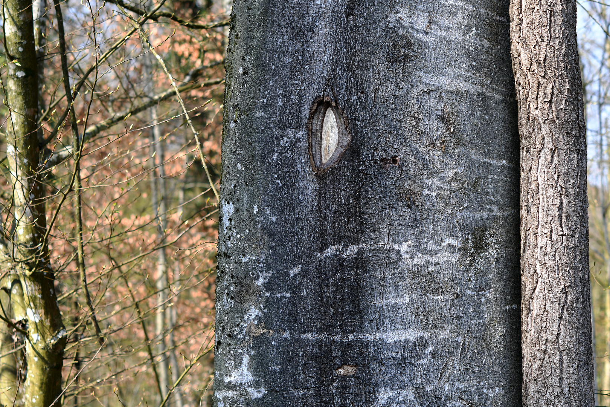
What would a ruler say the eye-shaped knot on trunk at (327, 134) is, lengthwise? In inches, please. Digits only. 5.7
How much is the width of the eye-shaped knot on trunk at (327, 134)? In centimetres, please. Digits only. 8.1
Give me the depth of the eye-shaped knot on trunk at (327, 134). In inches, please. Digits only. 40.5
